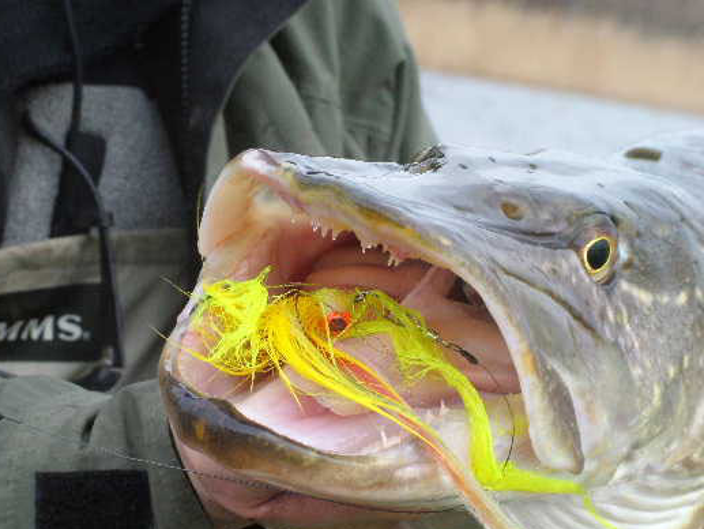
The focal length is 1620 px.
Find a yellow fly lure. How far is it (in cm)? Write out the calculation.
Position in the image: (315, 356)
Endpoints: (206, 288), (584, 490)
Size in pixels = sqrt((584 - 206)**2 + (490 - 288)**2) = 429 px
Physical size ~ 16.0 cm
Distance = focal length * physical size / size in pixels = 1620 * 16.0 / 429 = 60.4 cm
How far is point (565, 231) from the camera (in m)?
0.635
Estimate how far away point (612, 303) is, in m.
0.639
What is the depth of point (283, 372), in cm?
59.4
